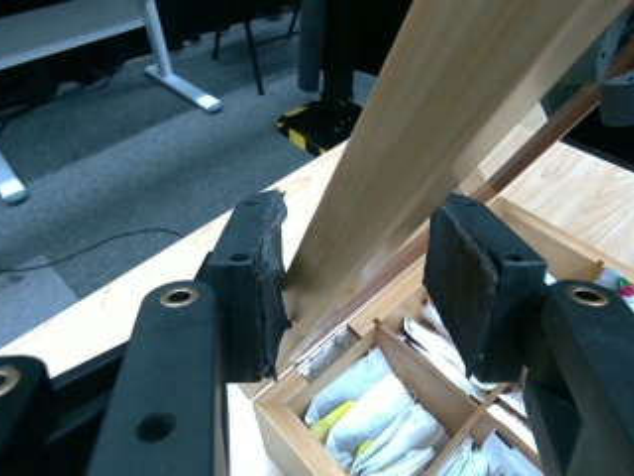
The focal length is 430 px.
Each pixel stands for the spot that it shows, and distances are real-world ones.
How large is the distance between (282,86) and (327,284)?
6.432 ft

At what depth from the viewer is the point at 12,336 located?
1073 mm

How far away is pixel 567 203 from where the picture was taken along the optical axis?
0.421 m

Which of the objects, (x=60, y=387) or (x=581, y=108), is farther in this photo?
(x=581, y=108)

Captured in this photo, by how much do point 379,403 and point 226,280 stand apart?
0.604 ft

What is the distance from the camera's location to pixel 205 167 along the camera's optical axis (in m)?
1.524

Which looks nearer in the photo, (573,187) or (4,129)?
(573,187)

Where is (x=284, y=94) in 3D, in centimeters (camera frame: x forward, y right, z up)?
(186.8, -14.1, 62.3)

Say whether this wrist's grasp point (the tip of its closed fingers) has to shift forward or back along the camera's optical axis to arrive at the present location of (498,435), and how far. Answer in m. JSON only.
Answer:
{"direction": "forward", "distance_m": 0.091}

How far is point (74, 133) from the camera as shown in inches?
65.51

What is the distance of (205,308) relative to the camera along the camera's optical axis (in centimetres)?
7.1

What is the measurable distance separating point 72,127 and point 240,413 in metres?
1.763

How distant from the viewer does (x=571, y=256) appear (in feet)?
0.930

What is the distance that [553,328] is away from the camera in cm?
6.9

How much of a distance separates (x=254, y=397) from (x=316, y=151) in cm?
138.1

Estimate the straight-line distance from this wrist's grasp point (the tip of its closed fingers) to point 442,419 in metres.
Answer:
0.160

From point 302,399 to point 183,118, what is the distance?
67.19 inches

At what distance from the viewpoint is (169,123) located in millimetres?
1714

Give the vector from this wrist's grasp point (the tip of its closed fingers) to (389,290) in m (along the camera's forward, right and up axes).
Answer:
(0.145, 0.031, -0.029)

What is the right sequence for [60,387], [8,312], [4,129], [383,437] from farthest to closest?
[4,129] > [8,312] > [383,437] > [60,387]

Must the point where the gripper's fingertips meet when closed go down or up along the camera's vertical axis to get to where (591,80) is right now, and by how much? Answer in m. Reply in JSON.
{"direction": "up", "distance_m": 0.087}

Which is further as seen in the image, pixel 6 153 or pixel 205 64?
pixel 205 64

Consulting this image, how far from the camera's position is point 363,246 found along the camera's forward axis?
7.9cm

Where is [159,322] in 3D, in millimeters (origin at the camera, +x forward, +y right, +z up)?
(68, -25, -13)

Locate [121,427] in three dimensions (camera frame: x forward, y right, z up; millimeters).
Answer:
(49, -22, -22)

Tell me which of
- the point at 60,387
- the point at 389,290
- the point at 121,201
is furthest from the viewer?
the point at 121,201
